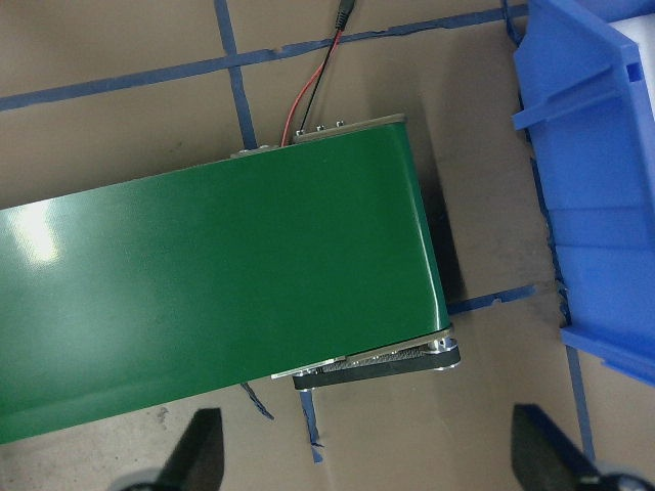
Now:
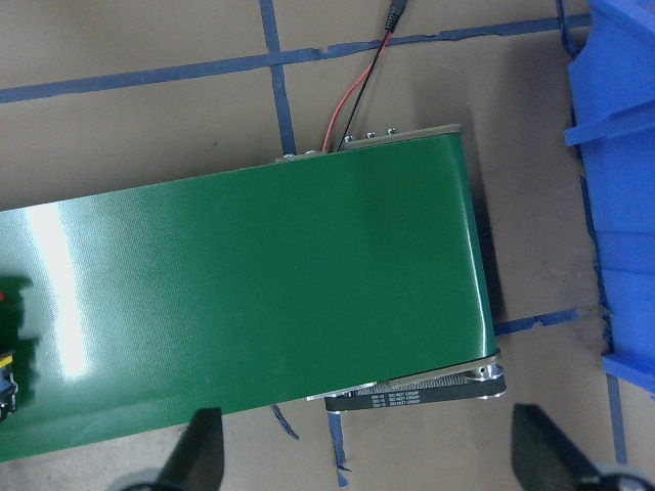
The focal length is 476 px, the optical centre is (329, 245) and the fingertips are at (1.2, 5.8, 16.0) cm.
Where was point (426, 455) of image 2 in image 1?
[396, 429]
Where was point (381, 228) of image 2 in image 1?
[336, 215]
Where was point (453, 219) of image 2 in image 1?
[403, 204]
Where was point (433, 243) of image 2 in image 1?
[385, 227]
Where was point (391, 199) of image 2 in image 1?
[343, 187]
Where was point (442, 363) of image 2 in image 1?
[399, 338]
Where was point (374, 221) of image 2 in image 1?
[329, 208]
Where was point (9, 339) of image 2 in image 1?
out of view
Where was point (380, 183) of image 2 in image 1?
[331, 172]
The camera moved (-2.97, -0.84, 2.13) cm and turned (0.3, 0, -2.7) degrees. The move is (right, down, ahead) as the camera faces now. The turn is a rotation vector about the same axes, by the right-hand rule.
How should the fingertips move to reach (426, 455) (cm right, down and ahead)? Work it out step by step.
Match in image 1: (396, 429)
Lens distortion: small
Without the rotation = (396, 429) rotated by (-0.3, 0, 2.7) degrees = (387, 435)
Shift in x = 387 − 426 = -39 px
Pixels from centre = 387 − 329 = 58 px
Depth = (focal length × move right − pixels from centre × move ahead) / shift = (476 × (-2.97) − 58 × 2.13) / (-39) = (-1413.72 − 123.54) / (-39) = -1537.26 / (-39) = 39.4 cm
Right of the camera = (x − centre x) × depth / focal length = (426 − 329) × 39.4 / 476 = 8.0 cm
Down from the camera = (y − centre y) × depth / focal length = (455 − 245) × 39.4 / 476 = 17.4 cm
Offset = (right, down, depth) − fingertips = (8.0, 17.4, 39.4) − (1.2, 5.8, 16.0) = (6.8, 11.6, 23.4) cm
Between the fingers? no
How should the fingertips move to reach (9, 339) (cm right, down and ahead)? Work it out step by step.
Match in image 1: out of view, so can't triangulate
Depth by eye ≈ 29.0 cm
Right of the camera = (x − centre x) × depth / focal length = (9 − 329) × 29.0 / 476 = -19.5 cm
Down from the camera = (y − centre y) × depth / focal length = (339 − 245) × 29.0 / 476 = 5.7 cm
Offset = (right, down, depth) − fingertips = (-19.5, 5.7, 29.0) − (1.2, 5.8, 16.0) = (-20.7, -0.1, 13.0) cm
Between the fingers? no
